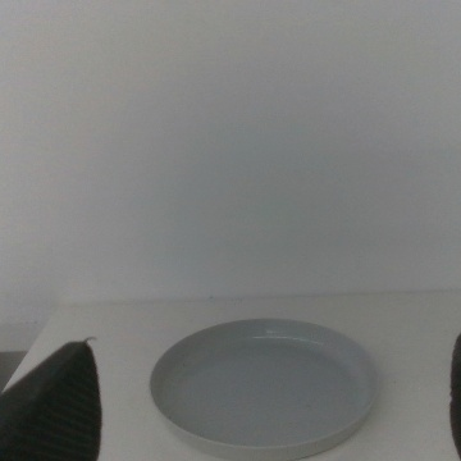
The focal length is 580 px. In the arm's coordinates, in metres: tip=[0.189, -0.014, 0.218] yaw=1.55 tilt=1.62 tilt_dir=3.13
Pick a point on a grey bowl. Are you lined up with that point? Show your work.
Grey bowl: pixel (265, 382)
Where the gripper would land if it went straight down: below the image
Gap right in the image ≈ 0.001 m
Gap up in the image ≈ 0.315 m
Image right, in the arm's axes = (cos(yaw), sin(yaw)) = (cos(1.55), sin(1.55)) = (0.021, 1.000)
Image up, in the arm's axes = (-sin(yaw), cos(yaw)) = (-1.000, 0.021)
Move = gap right × image right + gap up × image up = 0.001 × (0.021, 1.000) + 0.315 × (-1.000, 0.021) = (-0.315, 0.008) m
Goal = tip + move = (0.189, -0.014) + (-0.315, 0.008) = (-0.126, -0.006) m
Length of the move = √((-0.315)² + 0.008²) = 0.315 m
Lined up (within 0.02 m)? 0.315 ≥ 0.02, so no
